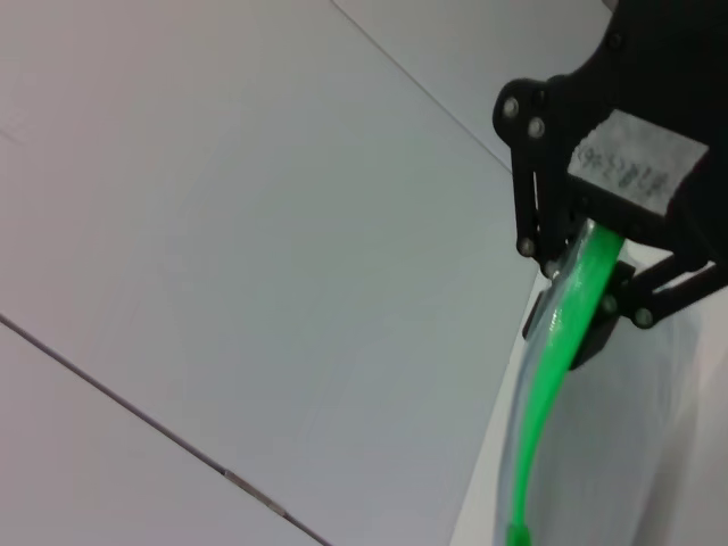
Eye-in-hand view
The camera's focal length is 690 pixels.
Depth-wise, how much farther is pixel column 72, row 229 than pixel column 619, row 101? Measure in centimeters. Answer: The additional distance from the camera to pixel column 72, row 229, beyond pixel column 619, row 101, is 27.9 centimetres.
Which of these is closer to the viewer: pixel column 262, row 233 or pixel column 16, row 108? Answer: Checking pixel column 262, row 233 against pixel column 16, row 108, the one with less depth is pixel column 16, row 108.
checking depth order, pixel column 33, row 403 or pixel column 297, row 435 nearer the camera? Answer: Between pixel column 297, row 435 and pixel column 33, row 403, the nearer to the camera turns out to be pixel column 33, row 403.
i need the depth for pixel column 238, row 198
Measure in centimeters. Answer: Measured from the camera, pixel column 238, row 198 is 43.5 centimetres away.
